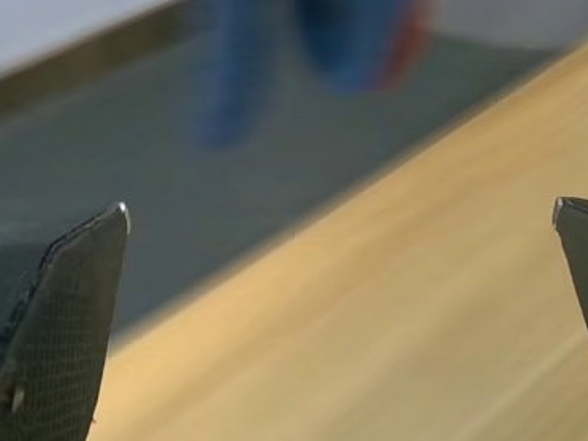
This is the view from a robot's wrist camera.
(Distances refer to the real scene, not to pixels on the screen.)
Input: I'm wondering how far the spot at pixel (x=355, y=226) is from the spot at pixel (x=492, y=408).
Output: approx 8.3 centimeters
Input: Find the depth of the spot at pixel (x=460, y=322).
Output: About 23.0 centimeters from the camera.
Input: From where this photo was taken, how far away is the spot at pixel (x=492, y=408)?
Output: About 21.4 centimeters from the camera.
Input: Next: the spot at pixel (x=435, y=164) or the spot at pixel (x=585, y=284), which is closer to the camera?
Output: It looks like the spot at pixel (x=585, y=284) is nearer.
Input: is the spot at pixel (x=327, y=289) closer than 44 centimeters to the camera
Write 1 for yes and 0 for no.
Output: 1
